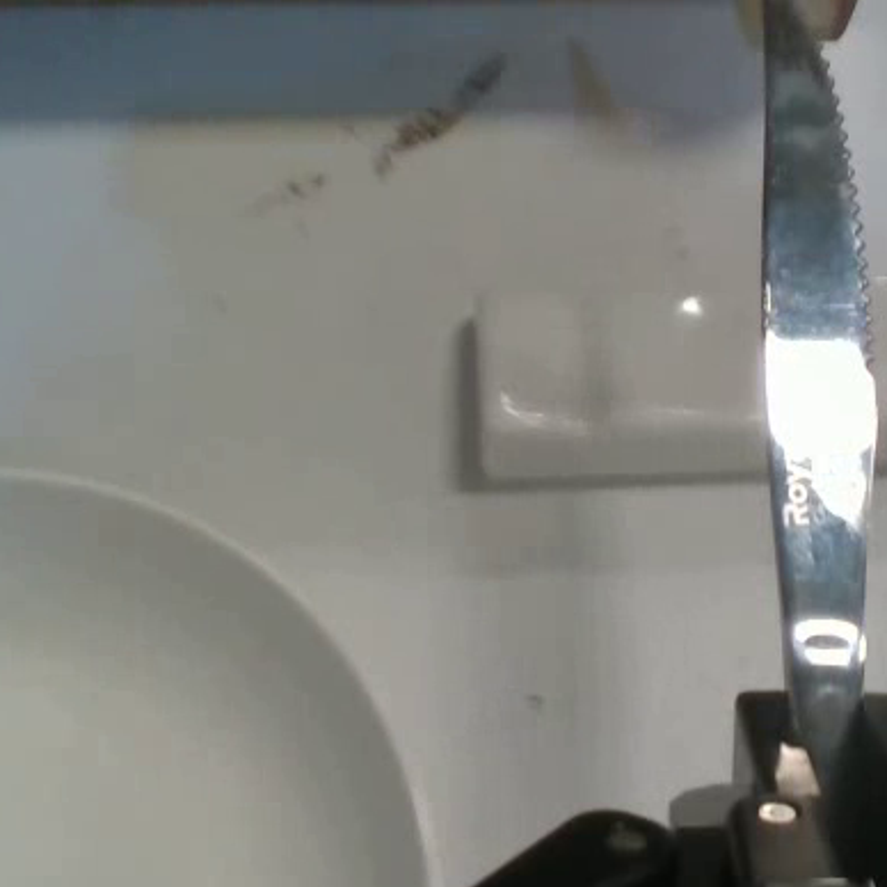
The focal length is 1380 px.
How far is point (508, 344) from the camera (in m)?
0.300
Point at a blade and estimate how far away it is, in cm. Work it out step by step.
Position in the image: (814, 344)
Opposite edges: (764, 383), (874, 381)
Apparent size = √((874 − 764)² + (383 − 381)²) = 110 px
Physical size ≈ 1.4 cm
Depth = focal length × physical size ÷ apparent size = 1380 × 1.4 ÷ 110 = 17.6 cm
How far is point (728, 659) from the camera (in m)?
0.299
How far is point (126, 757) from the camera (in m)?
0.272
